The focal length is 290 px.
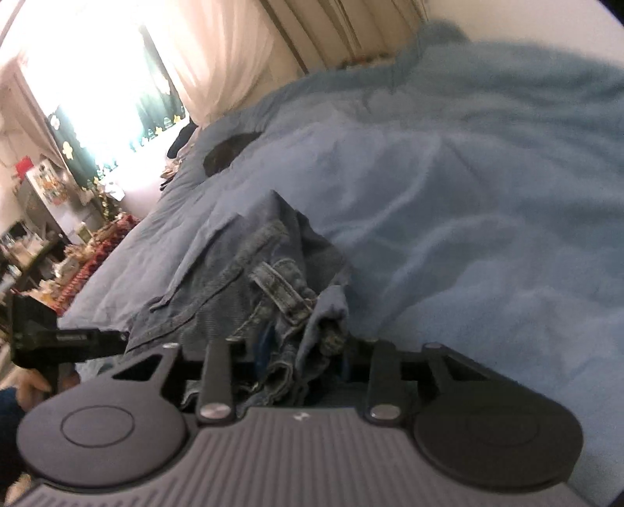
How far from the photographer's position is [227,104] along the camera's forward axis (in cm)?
161.4

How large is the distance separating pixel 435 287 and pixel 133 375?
0.182 meters

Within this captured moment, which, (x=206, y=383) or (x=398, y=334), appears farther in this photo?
(x=398, y=334)

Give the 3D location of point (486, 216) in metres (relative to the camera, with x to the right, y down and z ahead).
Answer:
(0.152, -0.039, 0.213)

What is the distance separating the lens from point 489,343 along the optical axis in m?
0.137

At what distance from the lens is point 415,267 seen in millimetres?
204

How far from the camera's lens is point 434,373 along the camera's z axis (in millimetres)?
70

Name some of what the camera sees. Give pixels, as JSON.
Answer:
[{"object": "denim garment", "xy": [249, 288]}]

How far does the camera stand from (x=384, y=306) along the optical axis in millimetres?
195

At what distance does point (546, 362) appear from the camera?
112 mm

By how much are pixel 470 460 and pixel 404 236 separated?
0.217m

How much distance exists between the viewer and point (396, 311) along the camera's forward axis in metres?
0.186

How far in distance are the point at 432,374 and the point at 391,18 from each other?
59.94 inches

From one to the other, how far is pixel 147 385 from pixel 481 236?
0.229 m

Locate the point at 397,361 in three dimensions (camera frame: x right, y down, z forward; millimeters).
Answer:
(27, 30, 82)

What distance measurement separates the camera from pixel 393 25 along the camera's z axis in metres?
0.989

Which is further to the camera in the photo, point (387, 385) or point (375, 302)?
point (375, 302)

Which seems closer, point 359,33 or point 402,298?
point 402,298
